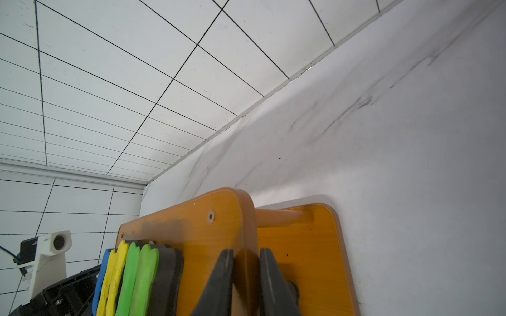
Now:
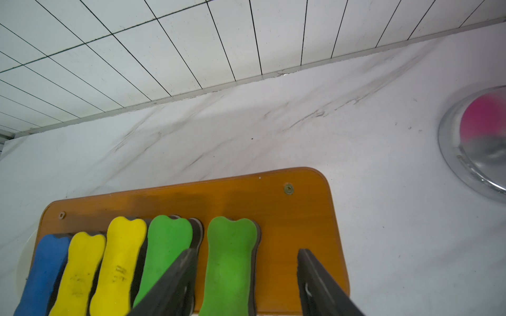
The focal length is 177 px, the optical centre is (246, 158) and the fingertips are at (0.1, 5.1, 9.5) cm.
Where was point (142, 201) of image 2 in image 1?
[144, 226]
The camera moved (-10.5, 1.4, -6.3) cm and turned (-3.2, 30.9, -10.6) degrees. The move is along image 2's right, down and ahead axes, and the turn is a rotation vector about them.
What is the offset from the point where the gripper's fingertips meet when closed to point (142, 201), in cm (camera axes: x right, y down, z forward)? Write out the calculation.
Same point in image 1: (144, 226)
Lens distortion: small
Without the rotation = (144, 226) rotated by (3.2, -30.9, 10.6) degrees = (-89, 216)
Shift in x = -89 − 142 = -231 px
Pixels from centre = -89 − 246 = -335 px
Depth = (focal length × move right − pixels from centre × move ahead) / shift = (177 × (-10.5) − (-335) × (-6.3)) / (-231) = (-1858.5 − 2110.5) / (-231) = -3969 / (-231) = 17.2 cm
Right of the camera ≈ -10.0 cm
Down from the camera ≈ 3.9 cm
Offset = (right, down, depth) − fingertips = (-10.0, 3.9, 17.2) − (0.1, 5.1, 9.5) = (-10.1, -1.2, 7.7) cm
If I closed now, would that point be between the fingertips? no
